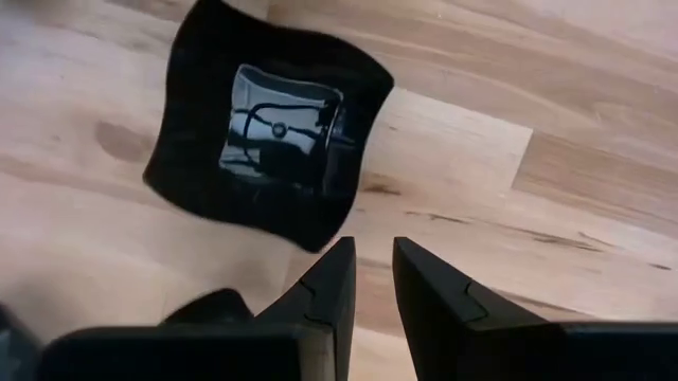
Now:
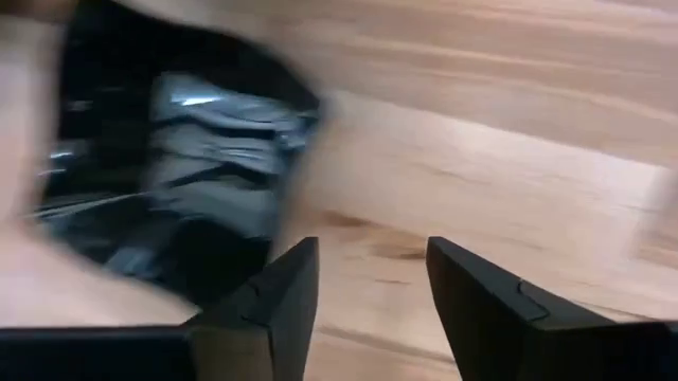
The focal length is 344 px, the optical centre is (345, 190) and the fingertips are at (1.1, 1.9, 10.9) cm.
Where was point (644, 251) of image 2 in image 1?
[518, 183]
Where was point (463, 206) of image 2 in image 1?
[407, 152]
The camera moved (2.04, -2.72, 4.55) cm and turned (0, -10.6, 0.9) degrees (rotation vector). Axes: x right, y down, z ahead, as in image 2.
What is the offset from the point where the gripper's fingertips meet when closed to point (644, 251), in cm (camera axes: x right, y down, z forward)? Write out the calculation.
In image 1: (518, 183)
Lens distortion: small
Corrected for the turn = (518, 183) rotated by (0, 10.6, -0.9) degrees = (607, 179)
Parallax in y = 179 - 251 = -72 px
Pixels from centre = 179 - 190 = -11 px
Depth = (focal length * move down - pixels from centre * move ahead) / parallax = (344 * (-2.72) - (-11) * 4.55) / (-72) = (-935.68 - (-50.05)) / (-72) = -885.63 / (-72) = 12.3 cm
Right of the camera = (x - centre x) * depth / focal length = (644 - 345) * 12.3 / 344 = 10.7 cm
Down from the camera = (y - centre y) * depth / focal length = (251 - 190) * 12.3 / 344 = 2.2 cm
Offset = (right, down, depth) - fingertips = (10.7, 2.2, 12.3) - (1.1, 1.9, 10.9) = (9.6, 0.3, 1.4) cm
If I closed now, would that point be between the fingertips? no
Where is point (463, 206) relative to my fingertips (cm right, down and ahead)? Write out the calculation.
In image 1: (407, 152)
Lens distortion: small
Corrected for the turn = (407, 152) rotated by (0, 10.6, -0.9) degrees = (475, 148)
Parallax in y = 148 - 206 = -58 px
Pixels from centre = 148 - 190 = -42 px
Depth = (focal length * move down - pixels from centre * move ahead) / parallax = (344 * (-2.72) - (-42) * 4.55) / (-58) = (-935.68 - (-191.1)) / (-58) = -744.58 / (-58) = 12.8 cm
Right of the camera = (x - centre x) * depth / focal length = (463 - 345) * 12.8 / 344 = 4.4 cm
Down from the camera = (y - centre y) * depth / focal length = (206 - 190) * 12.8 / 344 = 0.6 cm
Offset = (right, down, depth) - fingertips = (4.4, 0.6, 12.8) - (1.1, 1.9, 10.9) = (3.3, -1.3, 1.9) cm
If I closed now, would that point be between the fingertips? no
